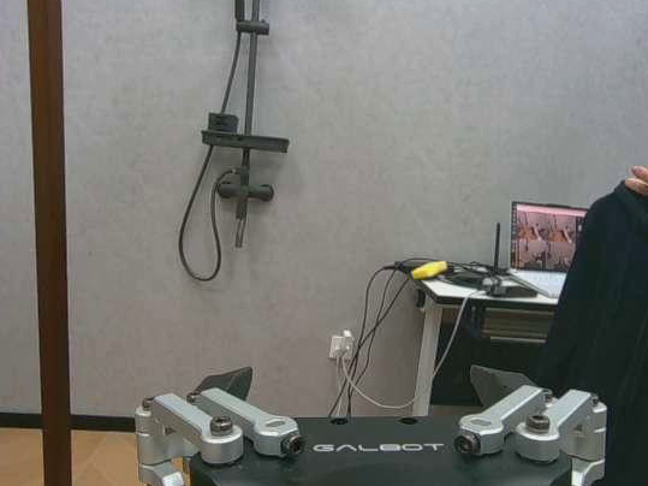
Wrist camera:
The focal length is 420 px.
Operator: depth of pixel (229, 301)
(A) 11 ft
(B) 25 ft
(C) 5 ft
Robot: C
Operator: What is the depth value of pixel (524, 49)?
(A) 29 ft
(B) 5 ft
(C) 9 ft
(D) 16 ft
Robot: B
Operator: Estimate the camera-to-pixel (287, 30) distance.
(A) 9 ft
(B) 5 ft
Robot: B
